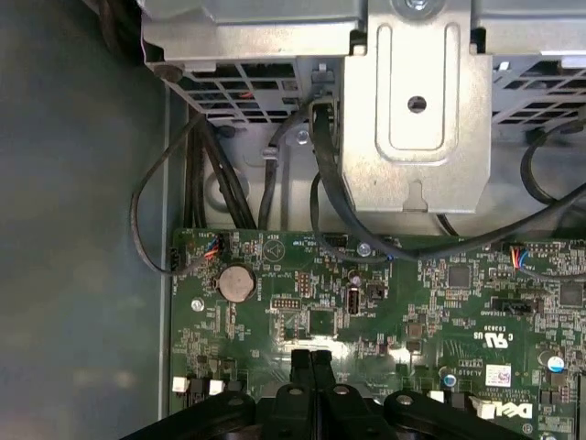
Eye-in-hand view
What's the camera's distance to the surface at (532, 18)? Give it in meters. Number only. 0.118
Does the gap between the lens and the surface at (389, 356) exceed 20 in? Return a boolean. false
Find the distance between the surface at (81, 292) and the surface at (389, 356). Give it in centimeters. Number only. 15.6
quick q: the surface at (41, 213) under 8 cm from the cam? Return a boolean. false
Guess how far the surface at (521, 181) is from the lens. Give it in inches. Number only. 8.1
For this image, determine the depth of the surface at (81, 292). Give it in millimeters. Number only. 138
